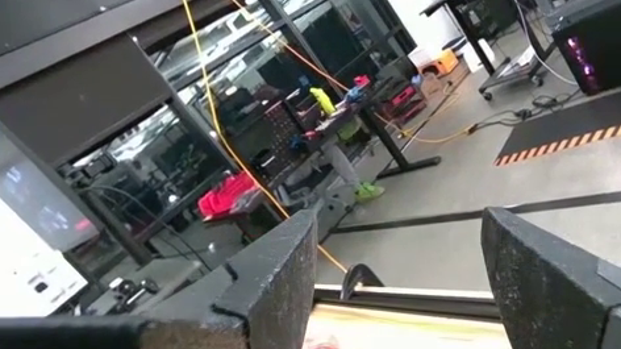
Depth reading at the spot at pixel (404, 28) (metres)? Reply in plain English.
The spot at pixel (404, 28) has a depth from the camera of 5.08m.
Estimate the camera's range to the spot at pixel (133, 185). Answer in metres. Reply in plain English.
The spot at pixel (133, 185) is at a depth of 3.75m.
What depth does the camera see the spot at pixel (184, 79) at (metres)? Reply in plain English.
Looking through the camera, the spot at pixel (184, 79) is about 4.24m away.
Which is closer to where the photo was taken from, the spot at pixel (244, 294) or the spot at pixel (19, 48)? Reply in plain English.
In this photo, of the spot at pixel (244, 294) and the spot at pixel (19, 48), the one closer to the camera is the spot at pixel (244, 294).
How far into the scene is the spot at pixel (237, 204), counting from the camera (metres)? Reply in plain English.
The spot at pixel (237, 204) has a depth from the camera of 2.93m.
